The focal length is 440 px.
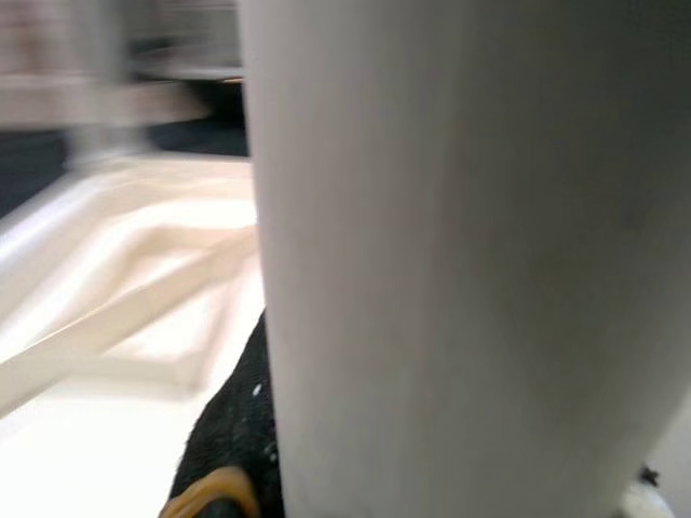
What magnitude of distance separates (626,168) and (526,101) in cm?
1.2

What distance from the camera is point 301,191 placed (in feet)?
0.18

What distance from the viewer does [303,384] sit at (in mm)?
65

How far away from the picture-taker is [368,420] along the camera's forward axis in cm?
6.1

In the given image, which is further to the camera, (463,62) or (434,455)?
(434,455)

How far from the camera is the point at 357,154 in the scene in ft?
0.16

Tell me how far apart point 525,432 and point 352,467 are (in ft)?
0.09

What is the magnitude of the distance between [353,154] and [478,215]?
0.050 ft

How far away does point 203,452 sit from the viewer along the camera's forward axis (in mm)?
65

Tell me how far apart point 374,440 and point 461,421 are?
0.044 ft

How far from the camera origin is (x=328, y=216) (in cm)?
5.3

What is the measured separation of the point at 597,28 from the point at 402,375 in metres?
0.04

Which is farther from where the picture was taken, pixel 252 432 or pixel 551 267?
pixel 252 432

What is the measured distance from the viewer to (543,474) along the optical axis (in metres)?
0.06

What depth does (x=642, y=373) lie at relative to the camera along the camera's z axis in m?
0.06

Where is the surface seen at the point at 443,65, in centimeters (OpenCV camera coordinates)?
(0.9, -1.8, 4.2)

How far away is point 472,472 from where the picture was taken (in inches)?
2.43

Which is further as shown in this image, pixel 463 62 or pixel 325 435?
pixel 325 435

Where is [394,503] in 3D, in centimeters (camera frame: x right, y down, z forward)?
(0.7, 3.8, 6.6)

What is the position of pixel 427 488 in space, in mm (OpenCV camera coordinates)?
(11, 35, 64)
